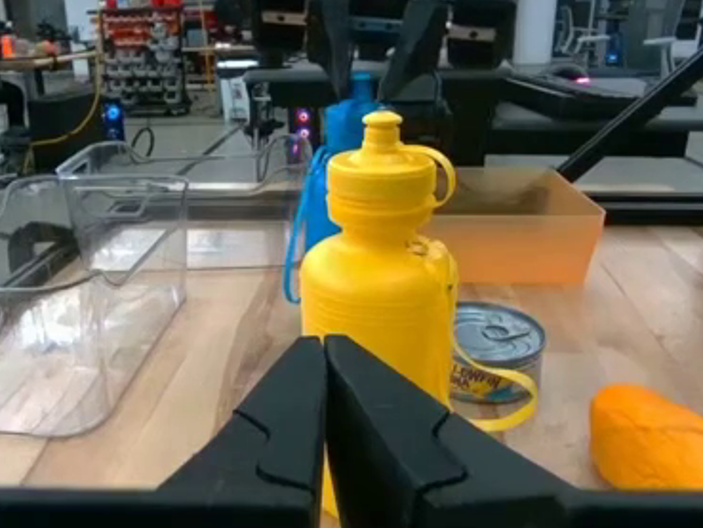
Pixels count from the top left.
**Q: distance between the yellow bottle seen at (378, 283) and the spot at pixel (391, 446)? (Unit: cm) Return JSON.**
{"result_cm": 19.4}

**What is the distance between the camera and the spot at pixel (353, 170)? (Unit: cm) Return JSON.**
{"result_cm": 25.6}

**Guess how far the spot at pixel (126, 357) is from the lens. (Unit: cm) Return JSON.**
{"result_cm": 42.0}

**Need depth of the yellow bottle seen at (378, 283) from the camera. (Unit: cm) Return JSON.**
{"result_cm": 26.3}

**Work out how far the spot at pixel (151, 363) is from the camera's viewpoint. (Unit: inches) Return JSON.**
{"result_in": 17.7}

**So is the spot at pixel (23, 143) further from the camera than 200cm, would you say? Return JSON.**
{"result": true}

